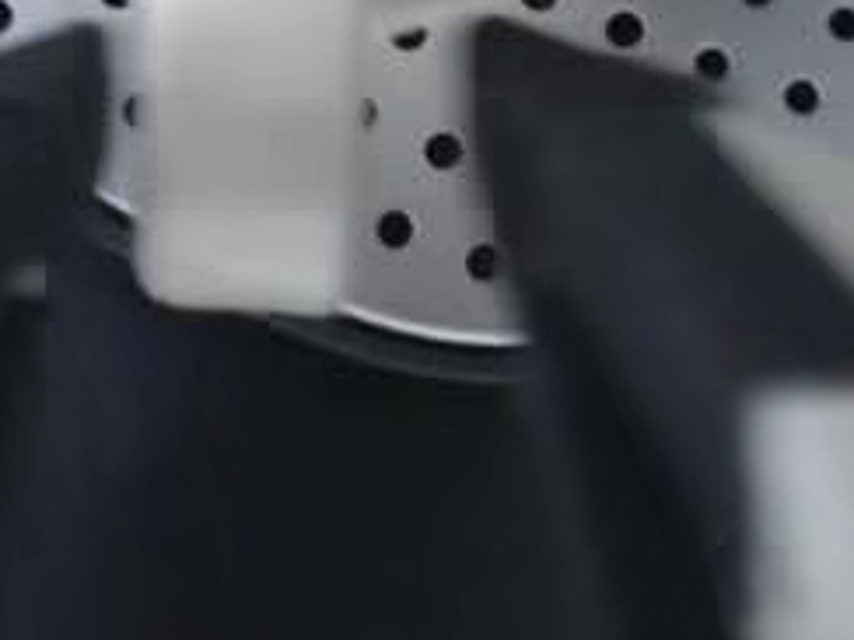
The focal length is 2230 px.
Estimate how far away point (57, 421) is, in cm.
25.2
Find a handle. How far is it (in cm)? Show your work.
Location: (250, 57)
Endpoints: (146, 137), (360, 143)
Size in pixels = √((360 - 146)² + (143 - 137)²) = 214 px
Physical size ≈ 1.4 cm
Distance = focal length · physical size / size in pixels = 2230 · 1.4 / 214 = 14.6 cm
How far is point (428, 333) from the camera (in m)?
0.220
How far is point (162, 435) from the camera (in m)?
0.252
